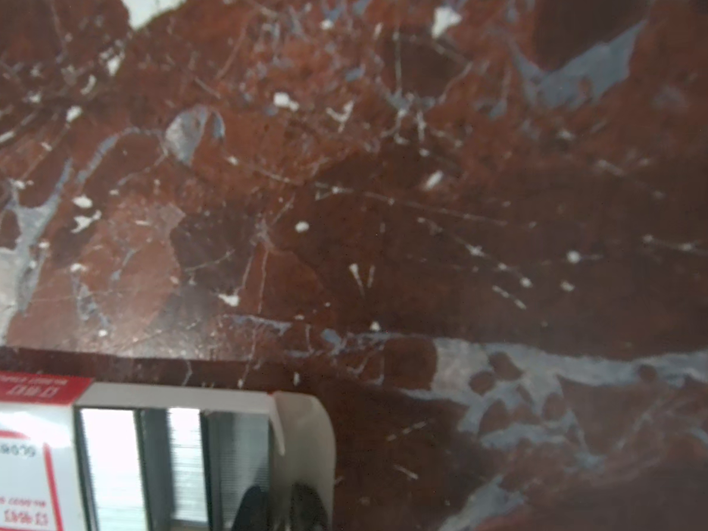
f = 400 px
Query: closer one? the point at column 65, row 80 / the point at column 706, row 491
Reply in plain English.
Result: Of the point at column 65, row 80 and the point at column 706, row 491, the camera is closer to the point at column 65, row 80.
Query: Can you tell how far the point at column 269, row 417 is from the camera? Reply in plain English.
Result: In this image, the depth of the point at column 269, row 417 is roughly 8.3 centimetres.
Query: what depth is the point at column 171, row 480 at
Reply in plain English.
Result: The distance between the lens and the point at column 171, row 480 is 8.5 centimetres.
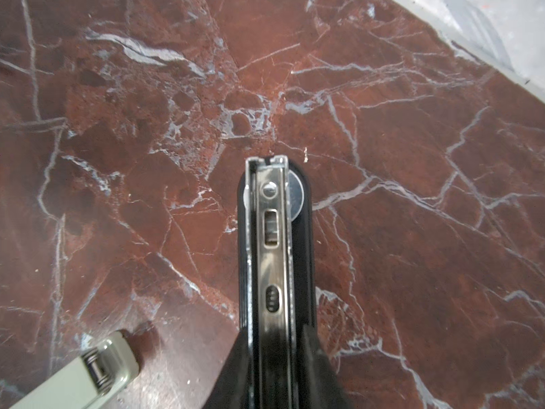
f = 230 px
Query: closer one? the point at column 37, row 224 / the point at column 465, row 316
Reply in plain English.
Result: Of the point at column 37, row 224 and the point at column 465, row 316, the camera is closer to the point at column 465, row 316.
Query: Can you tell how far the point at column 400, row 139 is from the camera? Reply in plain English.
Result: In this image, the depth of the point at column 400, row 139 is roughly 18.0 centimetres.
Query: what depth is the point at column 301, row 146 at
Reply in plain English.
Result: The distance between the lens and the point at column 301, row 146 is 18.4 centimetres.
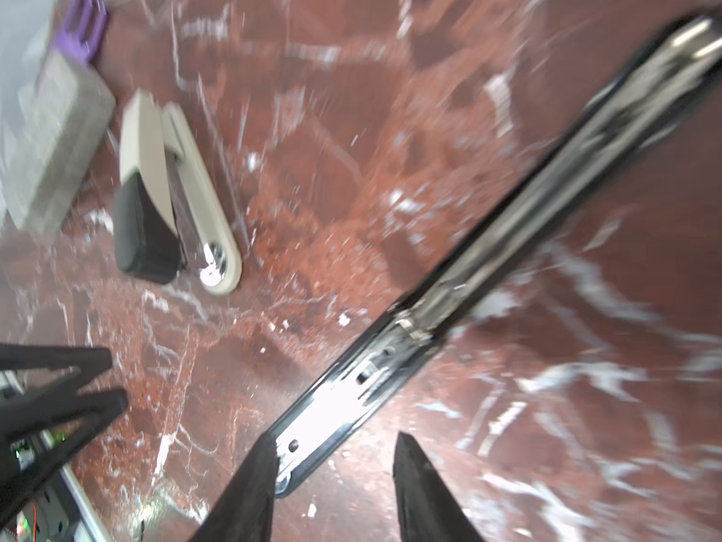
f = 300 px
Query: closer one? the point at column 586, row 161 / the point at column 569, row 329
Reply in plain English.
Result: Of the point at column 586, row 161 and the point at column 569, row 329, the camera is closer to the point at column 586, row 161.
Query: Can you tell how far the point at column 323, row 148 is from the camera? Reply in plain English.
Result: In this image, the depth of the point at column 323, row 148 is roughly 19.2 centimetres.
Query: what depth is the point at column 360, row 329 at
Reply in plain English.
Result: The distance between the lens and the point at column 360, row 329 is 17.9 centimetres.
